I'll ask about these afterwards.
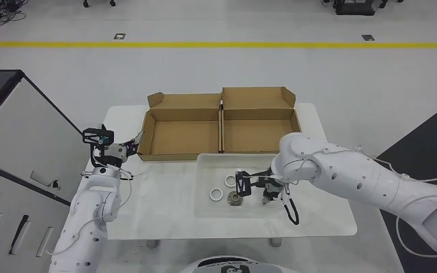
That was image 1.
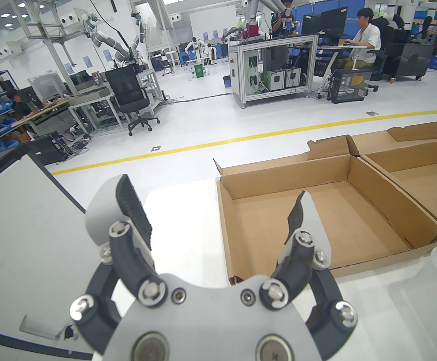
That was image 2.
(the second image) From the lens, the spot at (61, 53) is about 325 cm away.
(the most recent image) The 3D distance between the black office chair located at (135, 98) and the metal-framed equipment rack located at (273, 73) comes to 240 cm.
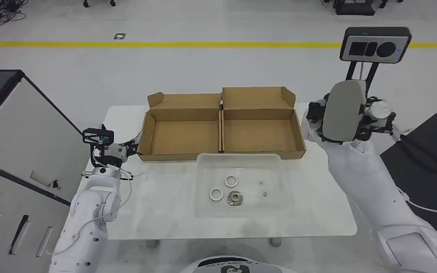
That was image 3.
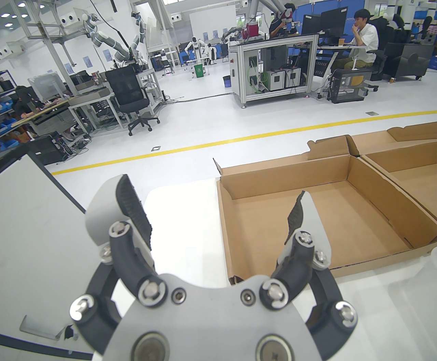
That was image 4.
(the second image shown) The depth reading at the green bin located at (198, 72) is 549 cm.
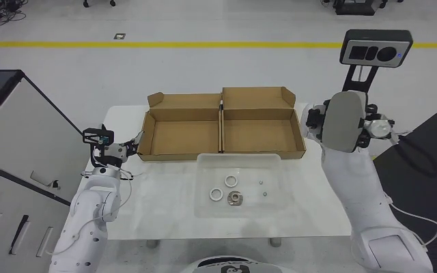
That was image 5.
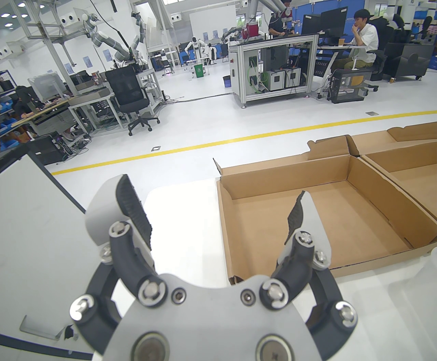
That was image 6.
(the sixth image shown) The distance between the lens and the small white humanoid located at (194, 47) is 540 cm.
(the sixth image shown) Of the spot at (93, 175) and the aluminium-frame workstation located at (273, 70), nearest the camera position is the spot at (93, 175).
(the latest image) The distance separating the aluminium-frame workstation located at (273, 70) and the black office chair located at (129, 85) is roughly 254 cm.
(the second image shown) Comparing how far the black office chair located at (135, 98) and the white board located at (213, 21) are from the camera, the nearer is the black office chair.
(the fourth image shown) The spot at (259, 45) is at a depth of 240 cm.
